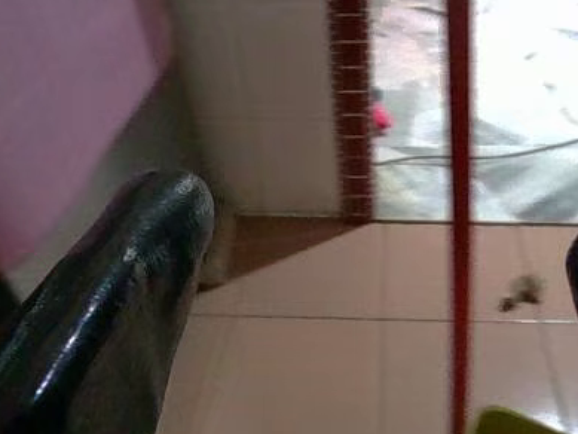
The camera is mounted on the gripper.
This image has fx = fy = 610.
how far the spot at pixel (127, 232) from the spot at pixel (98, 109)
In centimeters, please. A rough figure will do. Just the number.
76
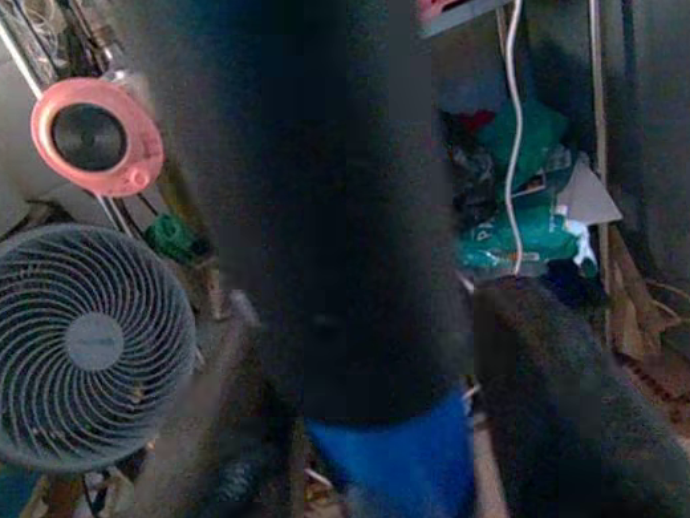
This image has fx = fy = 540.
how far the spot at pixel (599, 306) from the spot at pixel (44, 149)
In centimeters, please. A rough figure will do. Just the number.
93
